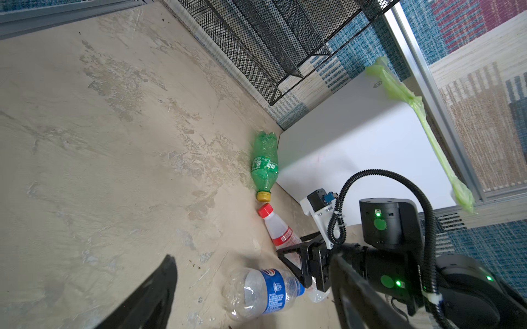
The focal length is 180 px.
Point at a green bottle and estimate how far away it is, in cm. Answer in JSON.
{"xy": [264, 173], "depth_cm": 41.3}
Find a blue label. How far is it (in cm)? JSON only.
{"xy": [273, 278], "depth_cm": 29.6}
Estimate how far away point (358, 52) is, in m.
0.49
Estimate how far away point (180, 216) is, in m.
0.29
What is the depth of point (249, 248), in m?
0.35
